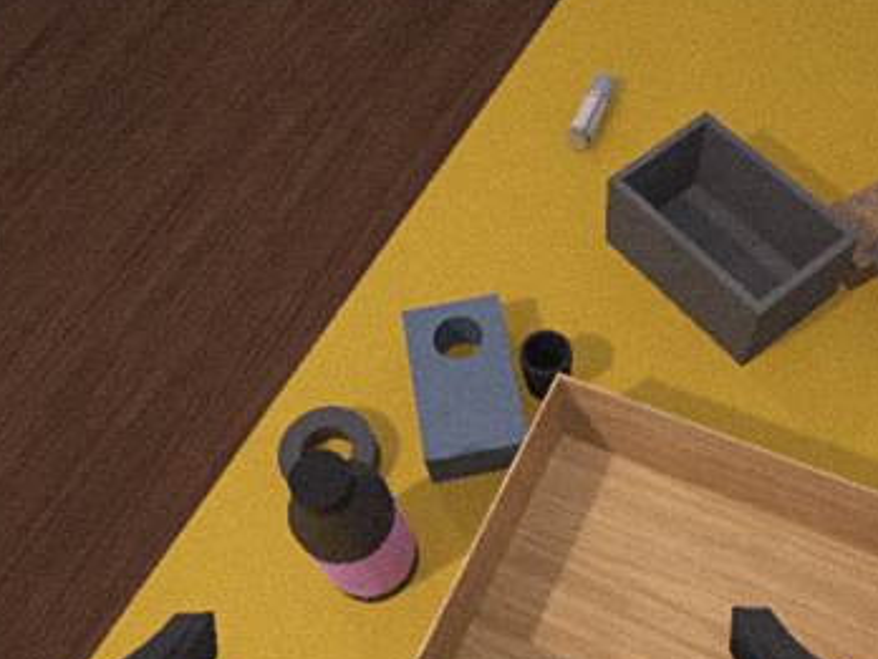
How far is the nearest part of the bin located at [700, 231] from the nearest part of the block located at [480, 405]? 9.7 centimetres
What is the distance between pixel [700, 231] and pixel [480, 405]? 21.3 centimetres
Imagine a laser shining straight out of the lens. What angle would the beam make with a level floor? 57°
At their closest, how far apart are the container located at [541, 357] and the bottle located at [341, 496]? 11.6 centimetres
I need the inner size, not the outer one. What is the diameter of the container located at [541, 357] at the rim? 2.6 centimetres
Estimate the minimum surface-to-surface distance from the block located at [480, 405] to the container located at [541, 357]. 0.5 centimetres
